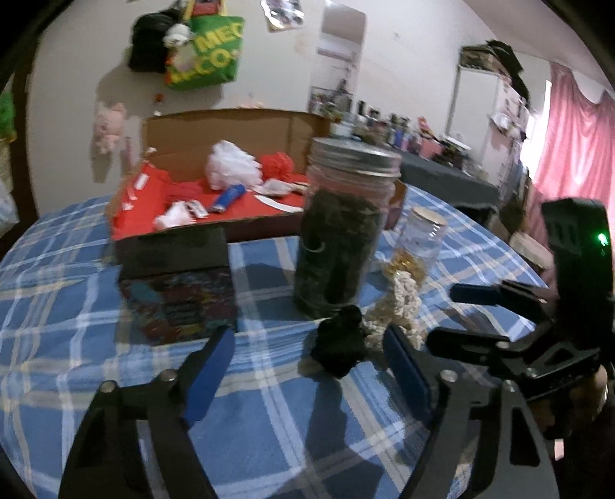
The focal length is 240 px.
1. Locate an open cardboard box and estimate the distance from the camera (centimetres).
(x=182, y=137), 33.5 cm
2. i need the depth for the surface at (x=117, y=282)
roughly 9.6 cm
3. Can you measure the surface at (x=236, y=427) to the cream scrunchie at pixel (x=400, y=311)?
roughly 12.6 cm
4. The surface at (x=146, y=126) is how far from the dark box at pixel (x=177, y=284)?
roughly 37.5 cm
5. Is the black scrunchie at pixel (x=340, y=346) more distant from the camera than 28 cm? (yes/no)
no
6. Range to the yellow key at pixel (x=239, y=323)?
yellow key not visible
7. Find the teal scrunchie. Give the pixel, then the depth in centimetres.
not in view
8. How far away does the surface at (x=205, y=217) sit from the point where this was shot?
roughly 28.1 cm
